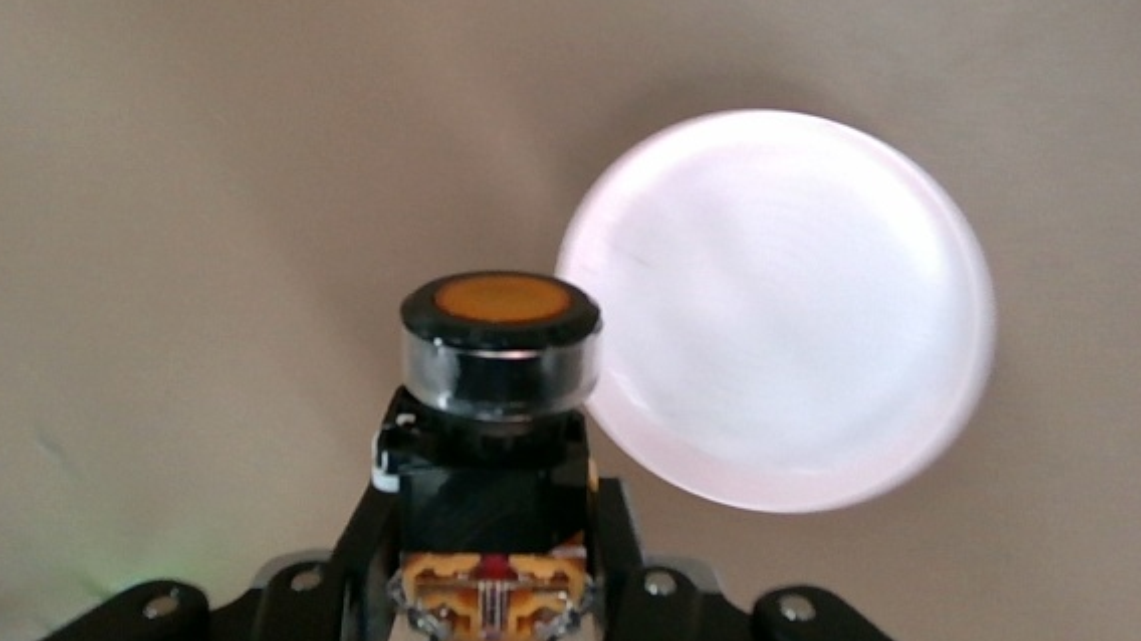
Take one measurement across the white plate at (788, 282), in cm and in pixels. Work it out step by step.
Real size ≈ 18.1 cm
Opposite edges: (735, 111), (827, 507)
Apparent size = √((827 − 735)² + (507 − 111)²) = 407 px
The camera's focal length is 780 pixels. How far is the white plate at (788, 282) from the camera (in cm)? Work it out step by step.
Distance = focal length × real size / apparent size = 780 × 18.1 / 407 = 34.7 cm
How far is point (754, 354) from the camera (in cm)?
35.5
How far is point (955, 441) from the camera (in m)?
0.338
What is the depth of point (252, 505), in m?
0.479
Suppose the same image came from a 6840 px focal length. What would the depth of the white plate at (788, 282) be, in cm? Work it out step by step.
Distance = focal length × real size / apparent size = 6840 × 18.1 / 407 = 304.2 cm
